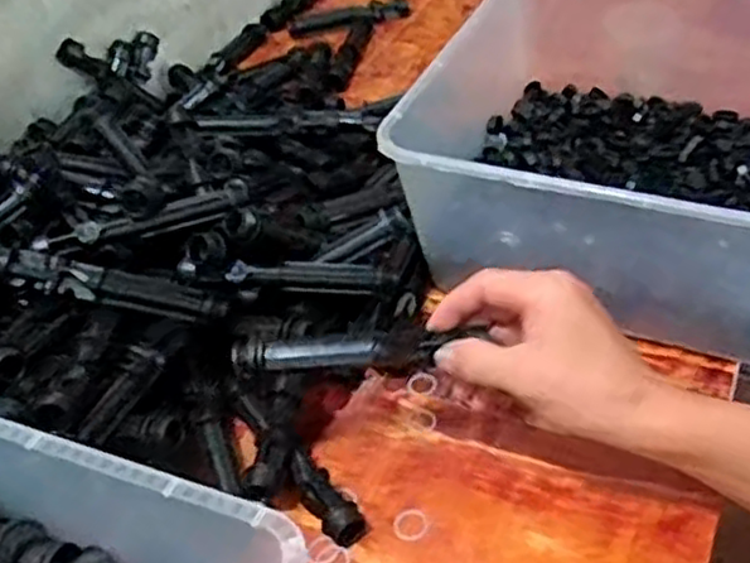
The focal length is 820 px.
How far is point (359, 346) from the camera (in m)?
0.464
